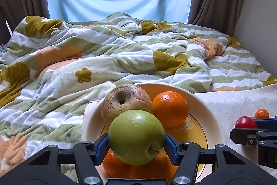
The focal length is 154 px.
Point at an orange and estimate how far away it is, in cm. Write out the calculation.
Pixel: (170, 109)
Edges: (160, 93), (182, 124)
Apparent size = √((182 − 160)² + (124 − 93)²) = 38 px
True size ≈ 5.5 cm
Distance from the camera = focal length × true size / apparent size = 154 × 5.5 / 38 = 22.3 cm
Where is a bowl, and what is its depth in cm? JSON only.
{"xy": [214, 120], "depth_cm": 20.6}
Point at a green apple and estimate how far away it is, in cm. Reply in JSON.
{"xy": [137, 136], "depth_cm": 11.6}
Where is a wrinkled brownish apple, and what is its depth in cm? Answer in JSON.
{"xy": [125, 102], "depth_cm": 18.7}
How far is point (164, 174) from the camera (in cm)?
13.6
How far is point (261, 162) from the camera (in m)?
0.086
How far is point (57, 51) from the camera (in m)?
0.612
